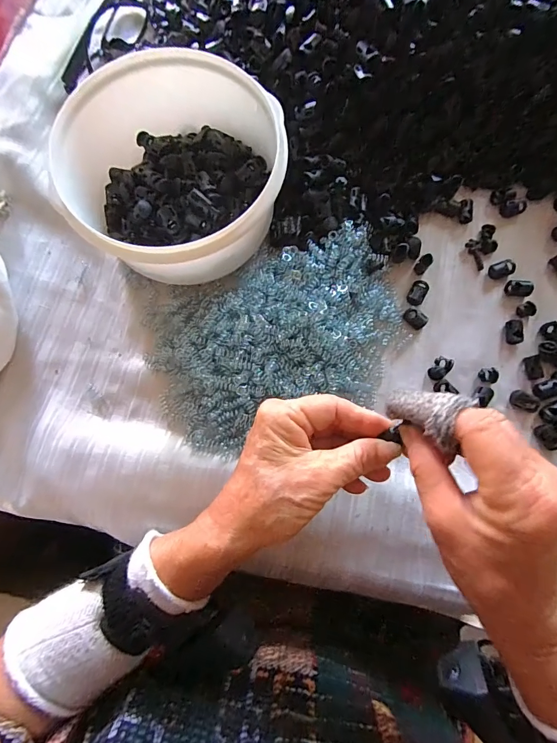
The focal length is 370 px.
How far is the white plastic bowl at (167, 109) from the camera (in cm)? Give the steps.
Endpoints: (48, 161), (288, 161)
True size ≈ 19.1 cm
Size in the image = 288 - 48 = 240 px
Distance = focal length * true size / size in the image = 370 * 19.1 / 240 = 29.4 cm
